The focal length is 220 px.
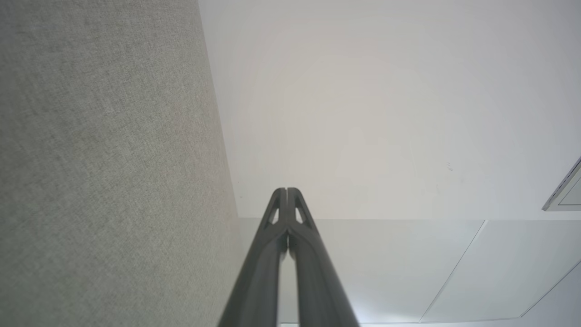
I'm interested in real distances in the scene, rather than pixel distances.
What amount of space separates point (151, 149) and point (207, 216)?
16.1 cm

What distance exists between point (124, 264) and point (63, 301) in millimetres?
47

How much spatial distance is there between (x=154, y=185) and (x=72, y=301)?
101 mm

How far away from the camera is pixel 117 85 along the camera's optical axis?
0.166 m

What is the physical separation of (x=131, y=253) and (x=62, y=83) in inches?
5.29

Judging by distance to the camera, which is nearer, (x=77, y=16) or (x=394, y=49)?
(x=77, y=16)

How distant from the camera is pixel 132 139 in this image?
18.1cm

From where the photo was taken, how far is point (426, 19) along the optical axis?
39.4 centimetres

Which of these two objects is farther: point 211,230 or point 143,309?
point 211,230

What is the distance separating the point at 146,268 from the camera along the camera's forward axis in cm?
19.5

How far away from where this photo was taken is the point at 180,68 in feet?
0.872

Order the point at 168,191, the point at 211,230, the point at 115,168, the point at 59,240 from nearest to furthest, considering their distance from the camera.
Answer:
the point at 59,240
the point at 115,168
the point at 168,191
the point at 211,230

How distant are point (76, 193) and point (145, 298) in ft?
0.390

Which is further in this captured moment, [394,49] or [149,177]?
[394,49]

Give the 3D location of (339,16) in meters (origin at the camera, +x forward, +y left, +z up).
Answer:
(0.407, -0.093, 0.260)

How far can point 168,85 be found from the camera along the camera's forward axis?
0.236 metres

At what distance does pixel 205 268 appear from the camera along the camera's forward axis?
0.317 metres

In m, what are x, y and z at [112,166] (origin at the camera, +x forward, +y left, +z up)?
(0.162, 0.131, -0.007)

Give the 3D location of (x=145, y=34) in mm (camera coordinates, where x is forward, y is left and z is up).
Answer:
(200, 133, 113)

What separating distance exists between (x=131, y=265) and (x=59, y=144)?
0.111m

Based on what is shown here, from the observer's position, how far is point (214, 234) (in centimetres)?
35.9

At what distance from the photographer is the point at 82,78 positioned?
0.137 metres

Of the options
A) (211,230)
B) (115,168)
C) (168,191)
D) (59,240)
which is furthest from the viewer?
(211,230)
